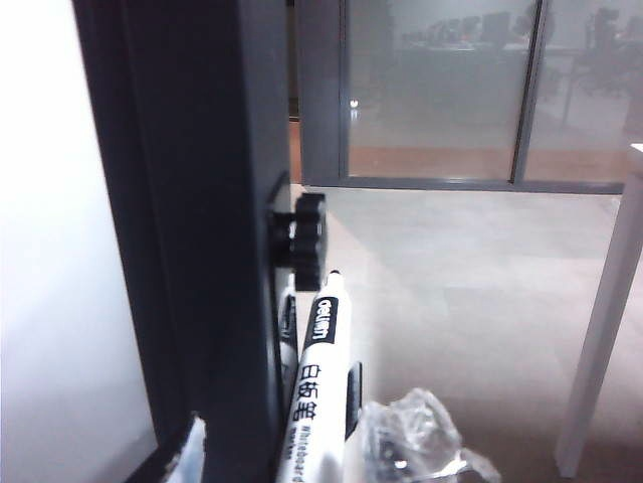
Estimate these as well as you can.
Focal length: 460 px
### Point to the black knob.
column 304, row 242

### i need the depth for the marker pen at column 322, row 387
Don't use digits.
one hundred sixteen millimetres

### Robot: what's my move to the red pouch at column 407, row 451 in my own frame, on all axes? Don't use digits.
not in frame

